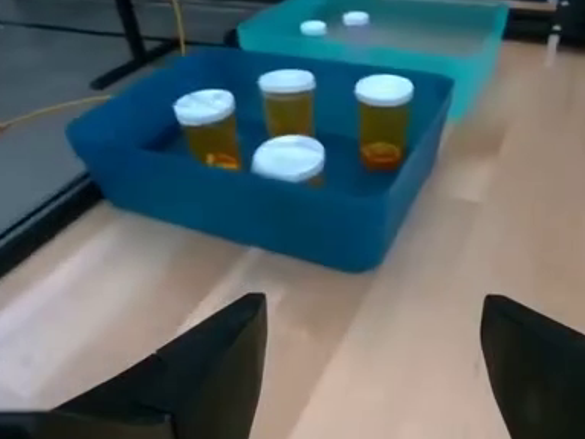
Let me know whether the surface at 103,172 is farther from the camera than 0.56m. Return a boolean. False
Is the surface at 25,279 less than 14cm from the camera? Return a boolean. False
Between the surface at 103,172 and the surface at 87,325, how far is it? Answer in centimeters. Roughly 12.2cm
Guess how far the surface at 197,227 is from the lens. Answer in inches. Roughly 14.5in
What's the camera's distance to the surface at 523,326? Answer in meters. Roughly 0.085m
